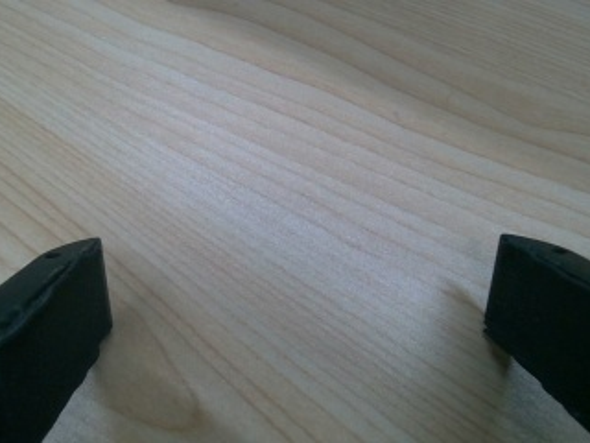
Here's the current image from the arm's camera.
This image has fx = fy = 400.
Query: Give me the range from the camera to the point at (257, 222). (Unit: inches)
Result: Roughly 4.3 in from the viewpoint.
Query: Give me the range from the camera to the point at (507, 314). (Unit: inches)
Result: Roughly 3.3 in from the viewpoint.
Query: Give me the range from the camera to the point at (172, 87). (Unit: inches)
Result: Roughly 5.1 in from the viewpoint.
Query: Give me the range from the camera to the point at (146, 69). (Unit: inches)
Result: Roughly 5.2 in from the viewpoint.
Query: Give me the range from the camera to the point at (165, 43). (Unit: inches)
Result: Roughly 5.4 in from the viewpoint.
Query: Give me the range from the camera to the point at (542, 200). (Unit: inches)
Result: Roughly 4.7 in from the viewpoint.
